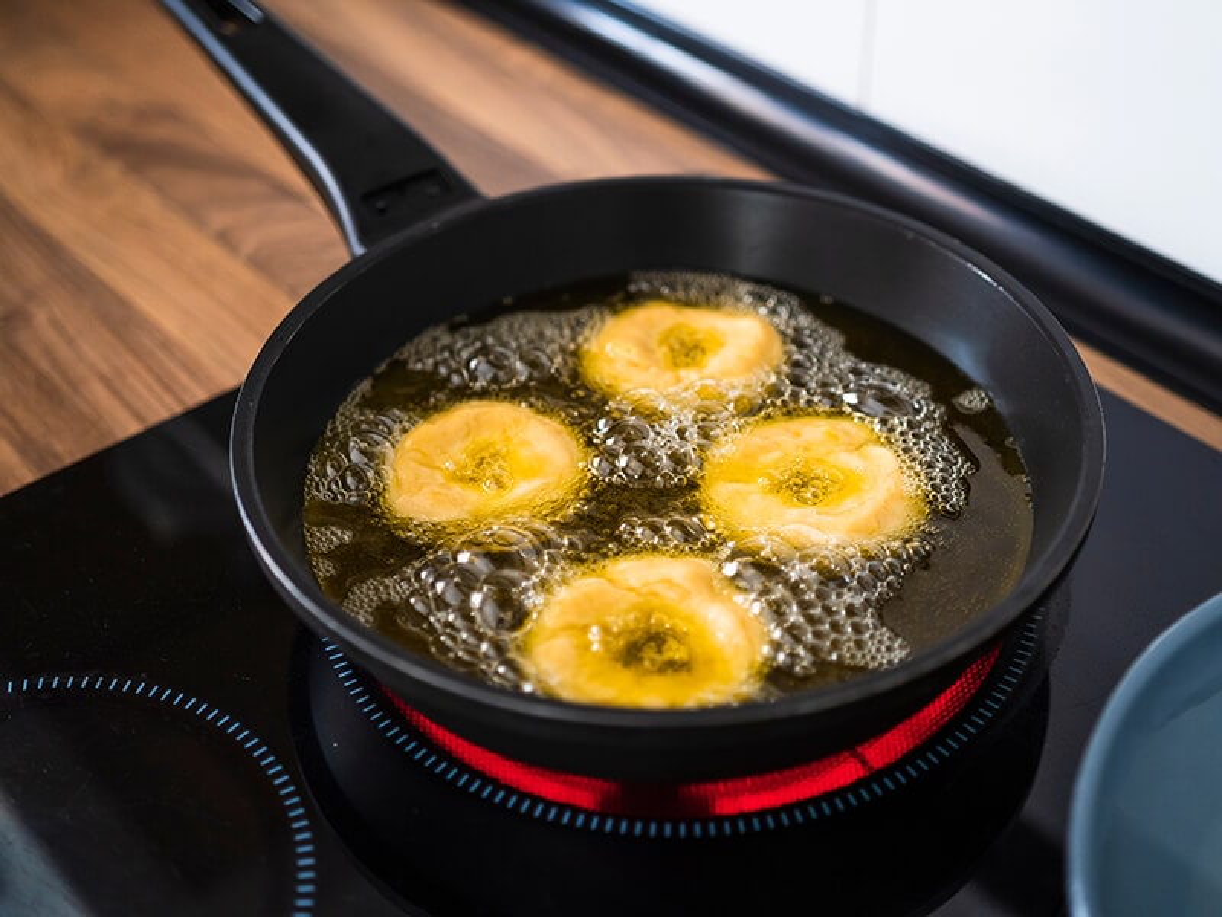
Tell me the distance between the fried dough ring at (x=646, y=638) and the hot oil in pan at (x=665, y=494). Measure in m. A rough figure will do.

Roughly 0.08 m

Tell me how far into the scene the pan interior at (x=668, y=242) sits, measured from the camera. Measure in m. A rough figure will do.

Roughly 0.77 m

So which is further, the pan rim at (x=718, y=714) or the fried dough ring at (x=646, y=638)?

The fried dough ring

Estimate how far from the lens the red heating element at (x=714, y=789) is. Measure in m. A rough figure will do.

Roughly 0.62 m

